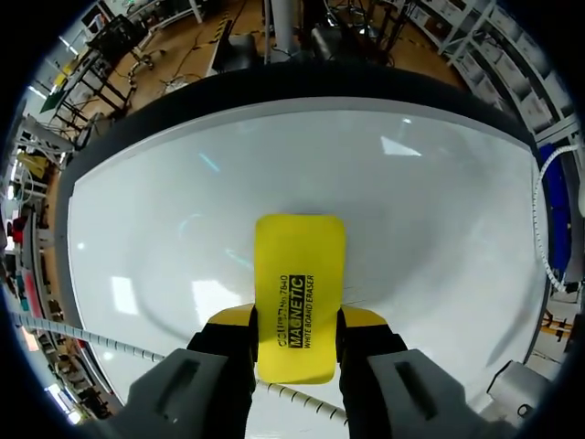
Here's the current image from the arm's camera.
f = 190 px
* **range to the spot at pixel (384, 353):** 0.05 m
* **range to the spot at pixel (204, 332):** 0.07 m
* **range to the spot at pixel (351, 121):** 0.13 m
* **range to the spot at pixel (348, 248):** 0.13 m
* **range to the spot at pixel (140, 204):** 0.13 m
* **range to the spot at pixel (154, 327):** 0.12 m
